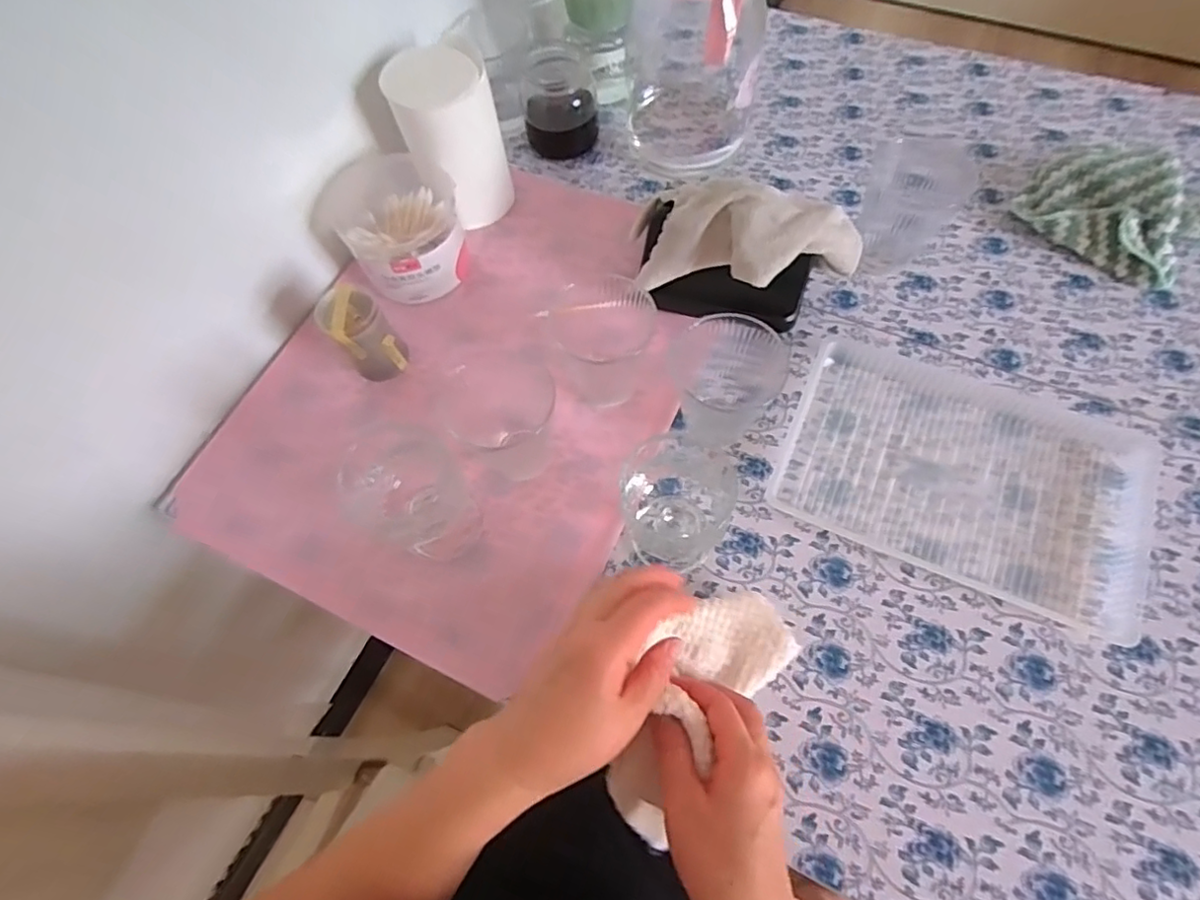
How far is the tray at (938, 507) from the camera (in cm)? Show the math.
Edge pixels: (794, 416), (1149, 555)
Real size: about 28.1 cm
Size in pixels = sqrt((1149 - 794)^2 + (555 - 416)^2) = 381 px
Focal length: about 590 px
Depth = focal length * real size / size in pixels = 590 * 28.1 / 381 = 43.5 cm
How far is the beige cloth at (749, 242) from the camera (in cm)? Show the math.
Edge pixels: (640, 266), (860, 257)
Real size: about 17.0 cm
Size in pixels = sqrt((860 - 640)^2 + (266 - 257)^2) = 220 px
Depth = focal length * real size / size in pixels = 590 * 17.0 / 220 = 45.6 cm
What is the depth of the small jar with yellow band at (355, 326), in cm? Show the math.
Edge pixels: (328, 291), (401, 373)
Real size: about 8.8 cm
Size in pixels = sqrt((401 - 328)^2 + (373 - 291)^2) = 110 px
Depth = focal length * real size / size in pixels = 590 * 8.8 / 110 = 47.2 cm
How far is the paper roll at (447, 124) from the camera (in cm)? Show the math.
Edge pixels: (414, 47), (496, 222)
Real size: about 17.1 cm
Size in pixels = sqrt((496 - 414)^2 + (222 - 47)^2) = 193 px
Depth = focal length * real size / size in pixels = 590 * 17.1 / 193 = 52.3 cm
